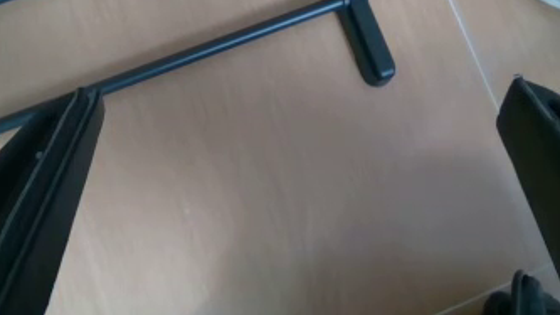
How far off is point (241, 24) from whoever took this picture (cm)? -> Roughly 74.4 centimeters
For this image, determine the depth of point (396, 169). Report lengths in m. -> Roughly 0.750 meters
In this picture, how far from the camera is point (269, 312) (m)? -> Roughly 0.720 meters
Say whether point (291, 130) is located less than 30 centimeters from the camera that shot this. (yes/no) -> No
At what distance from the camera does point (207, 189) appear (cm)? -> Roughly 72.4 centimeters
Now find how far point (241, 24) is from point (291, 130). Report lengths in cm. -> Roughly 16.1 centimeters
